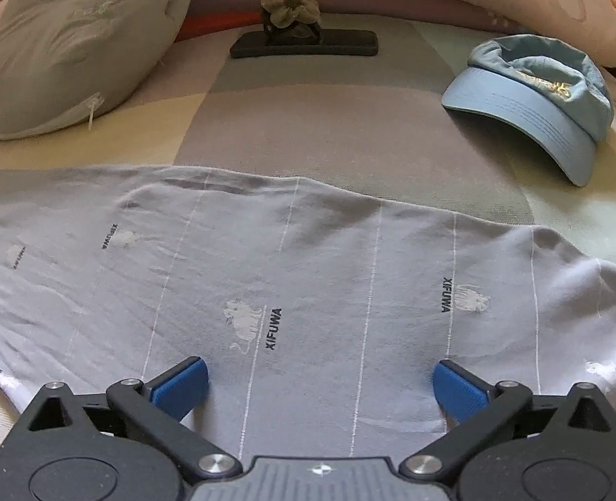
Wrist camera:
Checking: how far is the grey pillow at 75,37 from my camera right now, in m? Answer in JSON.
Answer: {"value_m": 0.238}
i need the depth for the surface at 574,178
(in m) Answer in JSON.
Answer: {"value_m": 0.212}
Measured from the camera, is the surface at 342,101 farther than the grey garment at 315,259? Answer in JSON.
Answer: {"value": true}
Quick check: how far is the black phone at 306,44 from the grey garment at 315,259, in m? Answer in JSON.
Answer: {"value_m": 0.268}
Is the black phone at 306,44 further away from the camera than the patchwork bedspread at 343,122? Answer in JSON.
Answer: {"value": true}
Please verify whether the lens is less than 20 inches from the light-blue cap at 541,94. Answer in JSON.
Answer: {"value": true}
